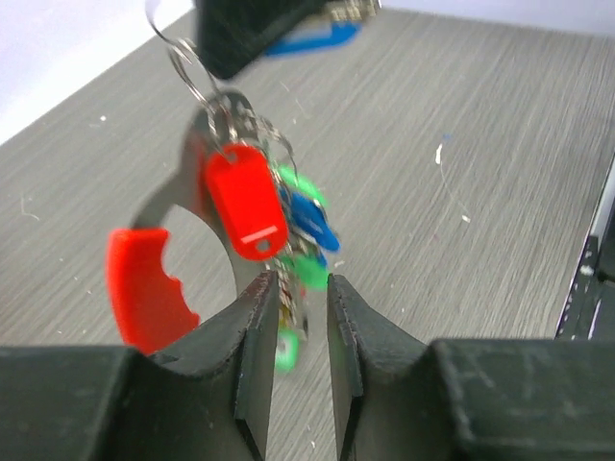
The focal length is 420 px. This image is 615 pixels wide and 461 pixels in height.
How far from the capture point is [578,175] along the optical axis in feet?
1.288

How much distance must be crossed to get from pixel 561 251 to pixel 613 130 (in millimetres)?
174

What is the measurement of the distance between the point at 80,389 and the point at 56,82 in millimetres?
745

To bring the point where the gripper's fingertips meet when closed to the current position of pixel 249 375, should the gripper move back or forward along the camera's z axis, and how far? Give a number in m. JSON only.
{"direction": "back", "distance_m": 0.072}

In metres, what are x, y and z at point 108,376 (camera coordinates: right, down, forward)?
(-0.016, 0.012, 0.033)

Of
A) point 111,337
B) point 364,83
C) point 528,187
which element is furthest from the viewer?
point 364,83

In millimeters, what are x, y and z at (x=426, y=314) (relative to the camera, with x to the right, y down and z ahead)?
(95, 67, 330)

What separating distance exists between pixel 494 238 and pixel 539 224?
0.043m

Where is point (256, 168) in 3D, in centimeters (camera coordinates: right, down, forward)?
(-1.8, -2.1, 14.5)

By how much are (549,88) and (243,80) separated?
0.389 metres

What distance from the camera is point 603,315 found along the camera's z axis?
12.10 inches

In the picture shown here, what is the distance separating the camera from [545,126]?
0.440 metres

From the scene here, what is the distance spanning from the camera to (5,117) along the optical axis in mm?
593

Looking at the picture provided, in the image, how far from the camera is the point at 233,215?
14.3cm

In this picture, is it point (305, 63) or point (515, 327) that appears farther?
point (305, 63)

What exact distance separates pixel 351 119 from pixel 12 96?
0.492m

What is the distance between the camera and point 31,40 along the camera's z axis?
0.590 meters

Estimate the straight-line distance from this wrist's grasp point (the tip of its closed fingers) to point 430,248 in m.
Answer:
0.245

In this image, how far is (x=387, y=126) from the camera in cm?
47.8

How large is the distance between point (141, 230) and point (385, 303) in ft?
0.823

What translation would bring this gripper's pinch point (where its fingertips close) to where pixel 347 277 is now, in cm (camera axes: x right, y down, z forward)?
(3.7, 2.2, 21.4)

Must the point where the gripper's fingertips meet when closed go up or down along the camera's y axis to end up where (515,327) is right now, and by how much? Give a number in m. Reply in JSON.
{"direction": "down", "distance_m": 0.055}

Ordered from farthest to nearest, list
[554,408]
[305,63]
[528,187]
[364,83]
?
[305,63] → [364,83] → [528,187] → [554,408]

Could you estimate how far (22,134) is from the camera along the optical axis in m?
0.587

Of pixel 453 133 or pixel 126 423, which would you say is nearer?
pixel 126 423

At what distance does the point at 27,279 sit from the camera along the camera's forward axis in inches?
16.48

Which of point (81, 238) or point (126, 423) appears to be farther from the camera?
point (81, 238)
